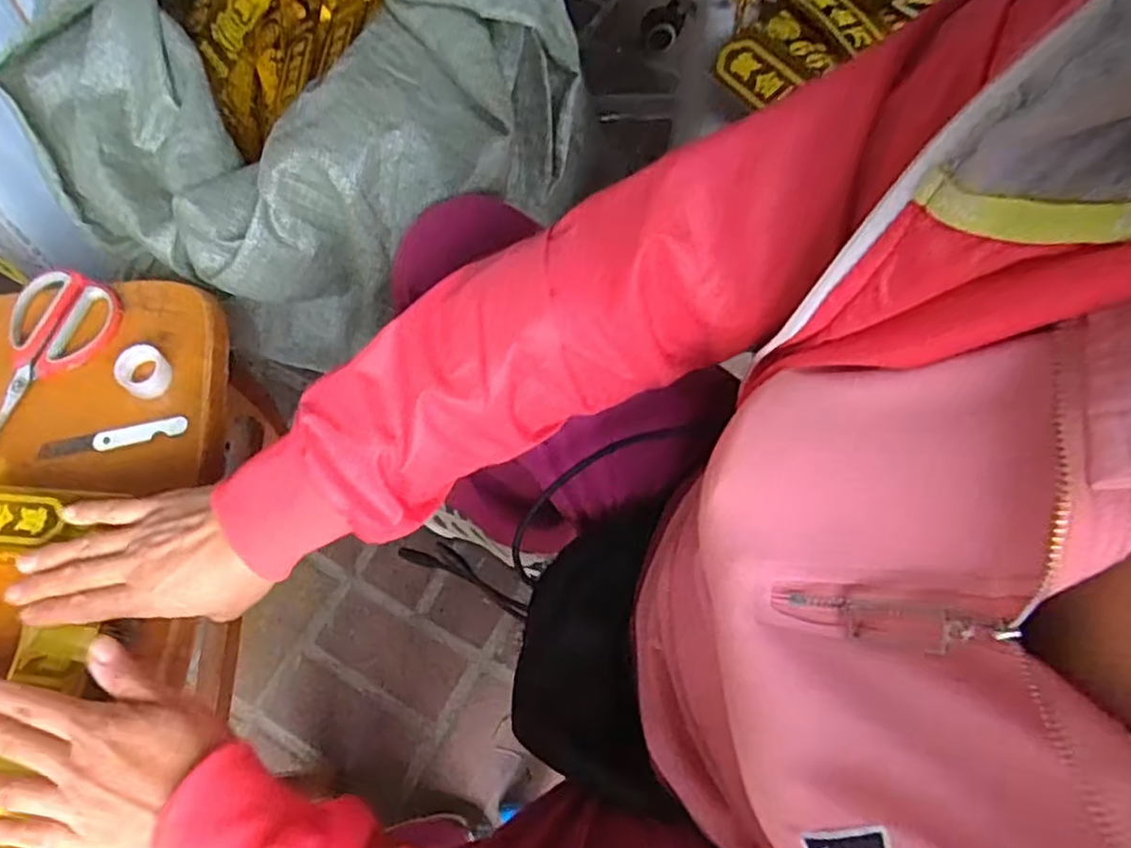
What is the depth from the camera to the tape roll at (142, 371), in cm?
52.7
